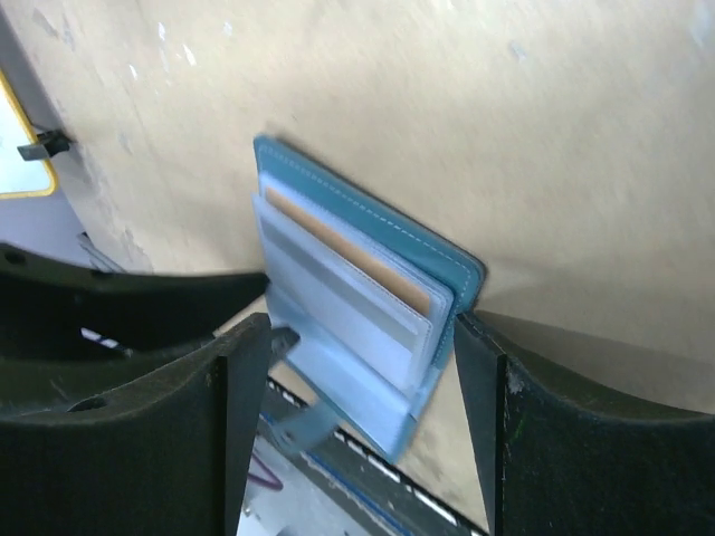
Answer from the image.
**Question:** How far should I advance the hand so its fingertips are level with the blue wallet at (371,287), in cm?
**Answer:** Something like 1.9 cm.

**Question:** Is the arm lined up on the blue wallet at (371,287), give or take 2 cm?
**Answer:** yep

